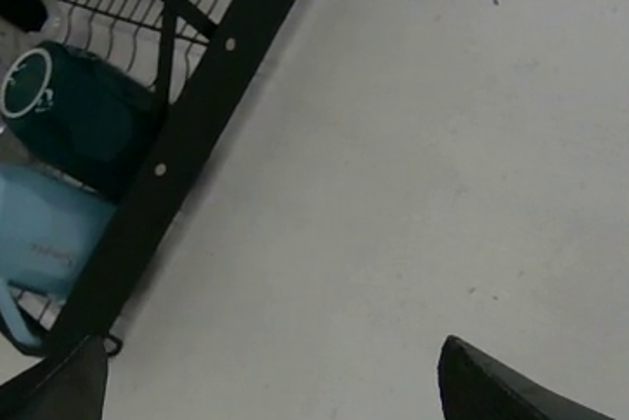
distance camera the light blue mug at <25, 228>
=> Maybe 41.0 cm.
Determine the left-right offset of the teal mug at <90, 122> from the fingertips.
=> From here, 11.2 cm to the left.
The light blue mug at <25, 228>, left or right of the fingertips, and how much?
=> Roughly 15.0 cm to the left for the light blue mug at <25, 228>.
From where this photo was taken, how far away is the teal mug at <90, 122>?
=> Roughly 41.8 cm.
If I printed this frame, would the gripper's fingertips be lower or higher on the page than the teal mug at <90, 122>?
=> In the frame, the gripper's fingertips appear lower than the teal mug at <90, 122>.
